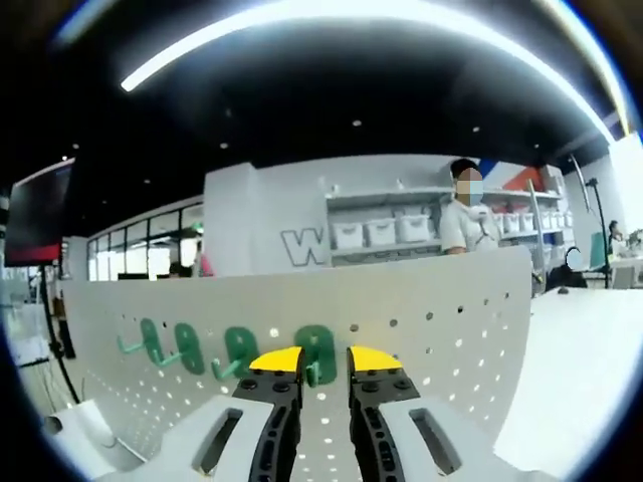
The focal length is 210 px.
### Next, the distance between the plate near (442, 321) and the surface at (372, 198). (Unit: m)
2.20 m

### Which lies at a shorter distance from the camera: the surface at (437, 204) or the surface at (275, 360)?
the surface at (275, 360)

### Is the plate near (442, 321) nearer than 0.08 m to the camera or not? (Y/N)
N

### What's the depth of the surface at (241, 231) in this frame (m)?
2.50 m

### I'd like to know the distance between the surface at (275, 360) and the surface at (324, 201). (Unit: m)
2.02 m

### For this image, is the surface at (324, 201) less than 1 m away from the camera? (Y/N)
N

